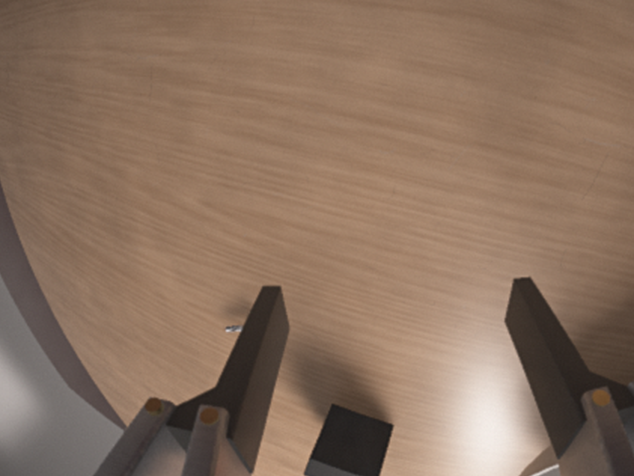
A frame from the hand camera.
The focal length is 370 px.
Of the surface at 327,116 and the surface at 86,205, the more remote from the camera is the surface at 86,205.
Seen from the camera, the block near 350,451 lies at a depth of 0.211 metres.
In camera coordinates, the surface at 354,57 has a depth of 0.116 metres.
The distance between the camera and the surface at 557,133 comes out to 0.102 metres.
The distance between the lens and the surface at 292,119 is 0.138 metres.
